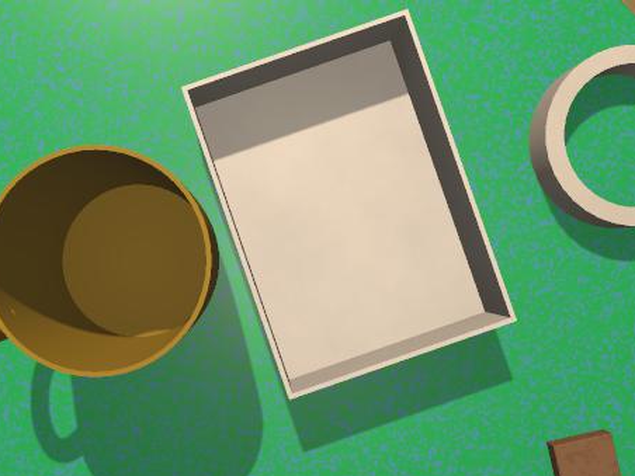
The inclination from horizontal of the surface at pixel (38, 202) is 89 deg.
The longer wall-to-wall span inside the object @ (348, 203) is 0.159 meters.
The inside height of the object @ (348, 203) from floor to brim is 0.042 meters.
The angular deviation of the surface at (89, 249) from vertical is 90 deg.
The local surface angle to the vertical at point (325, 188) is 90 deg.
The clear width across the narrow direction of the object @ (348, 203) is 0.114 meters.
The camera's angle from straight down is 5 deg.
